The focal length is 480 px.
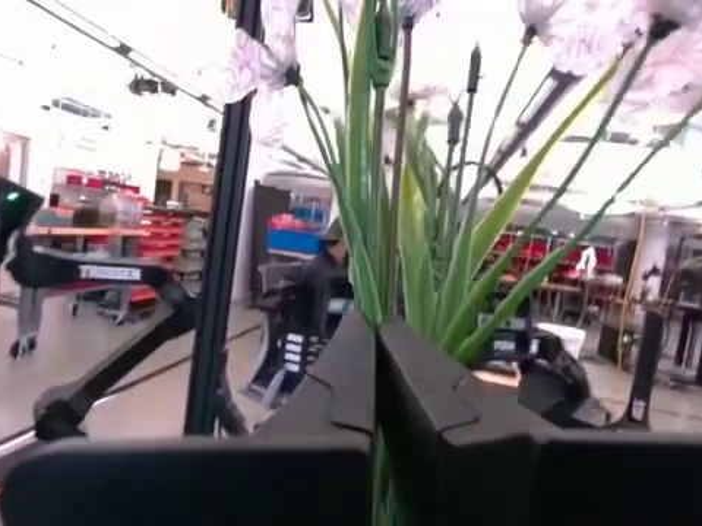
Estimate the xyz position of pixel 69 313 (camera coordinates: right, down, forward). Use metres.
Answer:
(-2.918, 0.524, 4.677)

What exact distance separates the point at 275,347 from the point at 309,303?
0.850ft

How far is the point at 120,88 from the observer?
472.6cm

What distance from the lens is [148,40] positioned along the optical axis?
352.6 centimetres

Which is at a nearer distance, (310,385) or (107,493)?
(107,493)

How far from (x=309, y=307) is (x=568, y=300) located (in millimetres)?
4197

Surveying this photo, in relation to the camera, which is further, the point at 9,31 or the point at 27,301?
the point at 9,31

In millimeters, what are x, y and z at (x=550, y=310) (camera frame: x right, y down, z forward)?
(2252, 538, 5533)

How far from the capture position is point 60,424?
70.5 centimetres

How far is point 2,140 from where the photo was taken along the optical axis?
4.08 meters

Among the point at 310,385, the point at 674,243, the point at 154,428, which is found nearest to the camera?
the point at 310,385

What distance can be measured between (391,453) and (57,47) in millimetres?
5535

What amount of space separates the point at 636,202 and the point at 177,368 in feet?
16.49

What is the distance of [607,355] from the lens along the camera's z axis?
5377 mm

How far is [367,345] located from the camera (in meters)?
0.09

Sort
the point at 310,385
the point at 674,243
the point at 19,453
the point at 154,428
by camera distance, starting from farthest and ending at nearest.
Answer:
1. the point at 674,243
2. the point at 154,428
3. the point at 19,453
4. the point at 310,385

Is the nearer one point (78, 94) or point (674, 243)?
point (78, 94)

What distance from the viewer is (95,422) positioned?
268.5 centimetres

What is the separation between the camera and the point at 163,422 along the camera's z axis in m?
2.81

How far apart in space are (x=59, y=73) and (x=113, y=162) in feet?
3.15

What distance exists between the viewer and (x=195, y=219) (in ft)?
17.04

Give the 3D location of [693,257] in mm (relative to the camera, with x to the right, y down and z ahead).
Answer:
(3588, -54, 5199)

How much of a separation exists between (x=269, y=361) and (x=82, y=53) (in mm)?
4047
